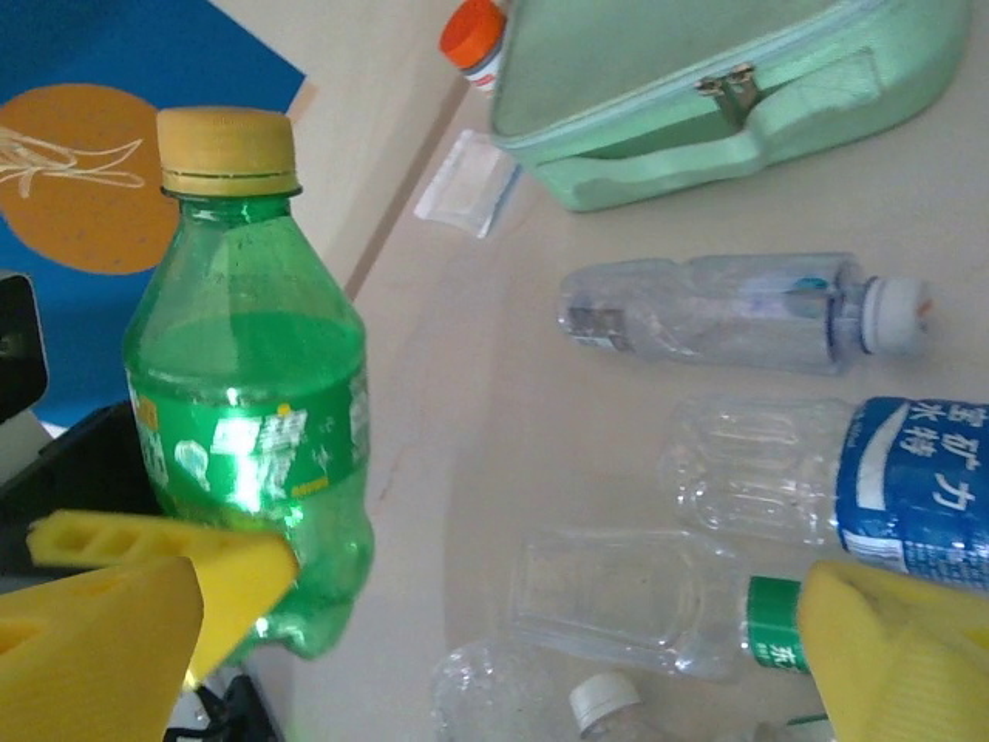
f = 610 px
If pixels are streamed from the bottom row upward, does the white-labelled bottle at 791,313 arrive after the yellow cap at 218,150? no
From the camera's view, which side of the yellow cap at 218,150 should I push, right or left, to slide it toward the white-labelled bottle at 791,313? left
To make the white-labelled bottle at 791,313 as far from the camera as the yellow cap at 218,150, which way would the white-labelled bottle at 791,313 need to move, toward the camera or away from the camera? toward the camera
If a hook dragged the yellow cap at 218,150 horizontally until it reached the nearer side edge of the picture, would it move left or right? left
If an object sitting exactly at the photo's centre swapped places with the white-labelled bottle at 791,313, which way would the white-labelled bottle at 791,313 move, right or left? left
